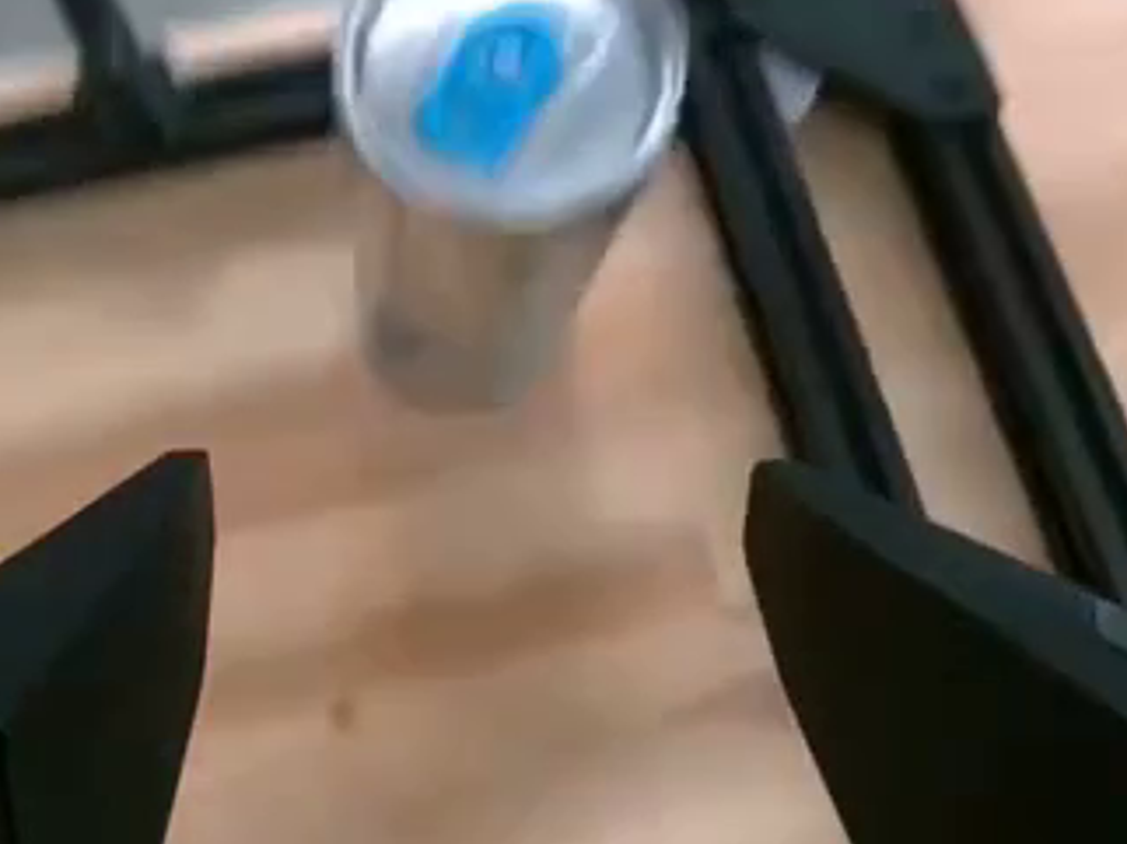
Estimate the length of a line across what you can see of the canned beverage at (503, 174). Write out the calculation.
Real size ≈ 4.8 cm
Opposite edges: (338, 85), (609, 231)
Size in the image = √((609 - 338)² + (231 - 85)²) = 308 px
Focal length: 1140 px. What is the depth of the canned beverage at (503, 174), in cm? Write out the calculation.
Distance from the camera = focal length · real size / size in the image = 1140 · 4.8 / 308 = 17.8 cm
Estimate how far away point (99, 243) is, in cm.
30.5
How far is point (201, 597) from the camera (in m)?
0.10
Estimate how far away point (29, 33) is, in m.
1.27
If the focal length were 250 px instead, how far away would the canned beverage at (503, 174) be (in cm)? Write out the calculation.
Distance from the camera = focal length · real size / size in the image = 250 · 4.8 / 308 = 3.9 cm
